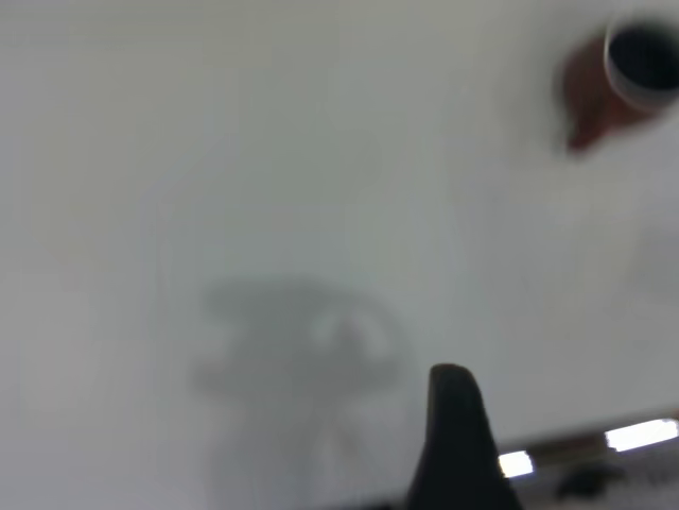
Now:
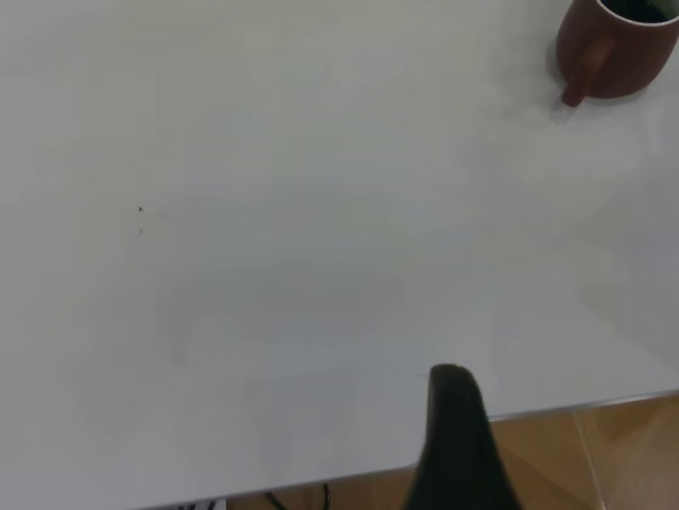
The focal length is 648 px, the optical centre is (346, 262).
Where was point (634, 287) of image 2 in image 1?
[616, 331]
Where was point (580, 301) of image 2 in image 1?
[567, 348]
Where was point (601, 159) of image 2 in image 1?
[594, 199]
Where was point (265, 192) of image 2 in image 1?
[274, 261]
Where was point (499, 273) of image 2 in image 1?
[495, 327]
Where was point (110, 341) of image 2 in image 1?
[158, 421]
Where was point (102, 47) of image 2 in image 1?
[79, 99]
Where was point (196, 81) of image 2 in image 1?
[187, 135]
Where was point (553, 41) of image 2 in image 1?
[553, 56]
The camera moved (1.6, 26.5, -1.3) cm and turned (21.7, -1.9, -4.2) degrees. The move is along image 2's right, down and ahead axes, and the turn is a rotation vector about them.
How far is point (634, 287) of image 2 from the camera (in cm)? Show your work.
Same point in image 1: (616, 331)
Lens distortion: small
Corrected for the turn = (616, 331) rotated by (-21.7, 1.9, 4.2) degrees = (663, 632)
Disparity in y = 632 - 287 = 345 px
Pixels from centre = 632 - 262 = 370 px
Depth = (focal length * move down - pixels from centre * move ahead) / disparity = (648 * 26.5 - 370 * (-1.3)) / 345 = (17172 - (-481)) / 345 = 17653 / 345 = 51.2 cm
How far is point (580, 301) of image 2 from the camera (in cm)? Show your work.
Same point in image 1: (567, 348)
Lens distortion: small
Corrected for the turn = (567, 348) rotated by (-21.7, 1.9, 4.2) degrees = (607, 649)
Disparity in y = 649 - 301 = 348 px
Pixels from centre = 649 - 262 = 387 px
Depth = (focal length * move down - pixels from centre * move ahead) / disparity = (648 * 26.5 - 387 * (-1.3)) / 348 = (17172 - (-503.1)) / 348 = 17675.1 / 348 = 50.8 cm
